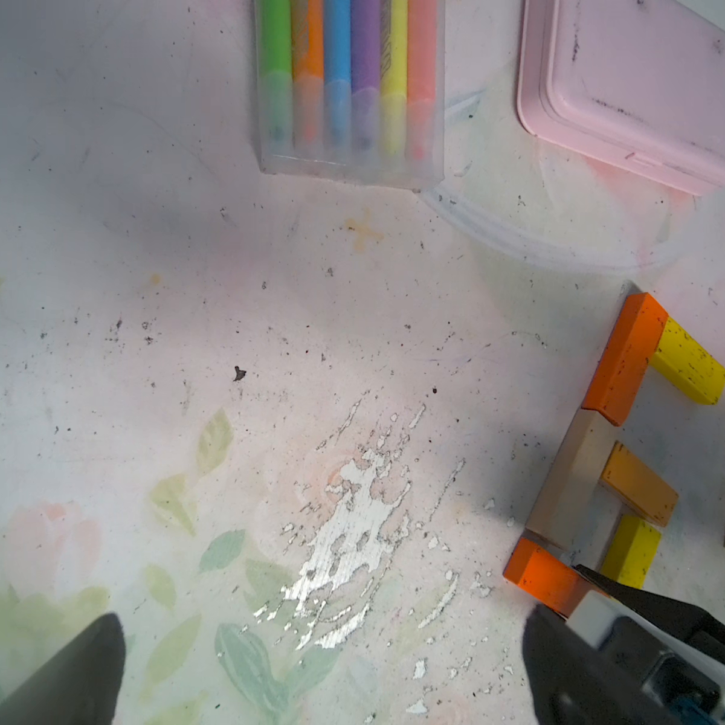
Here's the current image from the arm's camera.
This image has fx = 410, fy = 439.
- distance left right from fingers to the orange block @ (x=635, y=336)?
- right by 0.220 m
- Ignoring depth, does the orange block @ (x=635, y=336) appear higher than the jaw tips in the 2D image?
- yes
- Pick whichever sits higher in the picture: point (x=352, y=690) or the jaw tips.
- the jaw tips
